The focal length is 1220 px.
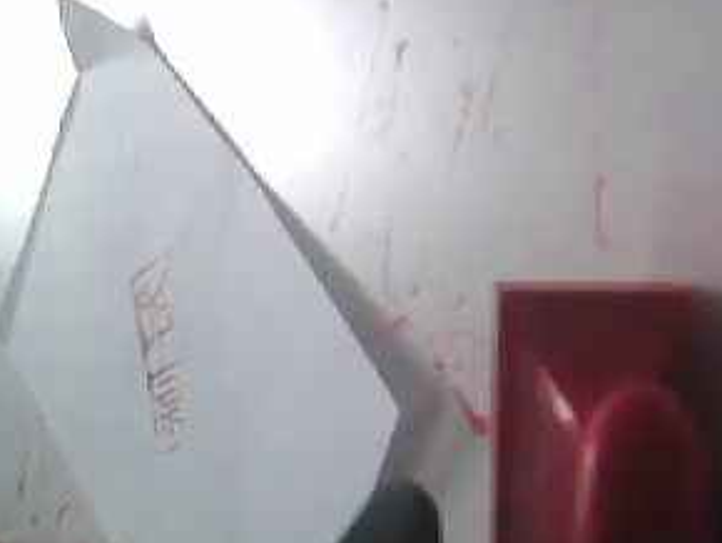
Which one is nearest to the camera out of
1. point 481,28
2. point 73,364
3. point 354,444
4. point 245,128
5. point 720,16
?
point 720,16

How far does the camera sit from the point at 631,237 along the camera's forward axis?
0.490 ft

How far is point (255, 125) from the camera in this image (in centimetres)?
22.8

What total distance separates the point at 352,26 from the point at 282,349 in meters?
0.057

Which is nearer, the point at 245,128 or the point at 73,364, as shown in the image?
the point at 245,128

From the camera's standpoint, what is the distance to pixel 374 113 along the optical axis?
19.6cm

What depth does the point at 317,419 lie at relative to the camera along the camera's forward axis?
0.685 ft

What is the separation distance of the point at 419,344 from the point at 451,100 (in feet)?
0.121

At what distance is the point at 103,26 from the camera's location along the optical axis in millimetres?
285

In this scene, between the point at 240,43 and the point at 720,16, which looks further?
the point at 240,43

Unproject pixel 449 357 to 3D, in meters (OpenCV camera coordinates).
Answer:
(0.013, 0.013, 0.179)

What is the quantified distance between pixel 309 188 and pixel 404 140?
0.028m

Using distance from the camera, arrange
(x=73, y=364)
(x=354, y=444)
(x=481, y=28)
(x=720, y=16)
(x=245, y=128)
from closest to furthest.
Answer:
(x=720, y=16), (x=481, y=28), (x=354, y=444), (x=245, y=128), (x=73, y=364)

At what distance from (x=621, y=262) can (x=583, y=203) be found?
1.0 cm

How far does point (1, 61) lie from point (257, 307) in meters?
0.151

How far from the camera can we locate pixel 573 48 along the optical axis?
159 mm

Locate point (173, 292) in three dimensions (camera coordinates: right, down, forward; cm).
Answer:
(-3.7, 0.4, 25.4)

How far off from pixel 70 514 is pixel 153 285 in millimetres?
71

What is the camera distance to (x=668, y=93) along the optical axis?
0.145 meters

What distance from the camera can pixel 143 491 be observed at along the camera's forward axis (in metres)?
0.267

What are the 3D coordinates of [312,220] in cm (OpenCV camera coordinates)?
(-0.8, -0.9, 21.1)

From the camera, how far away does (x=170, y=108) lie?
0.257m

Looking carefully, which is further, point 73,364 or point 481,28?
point 73,364
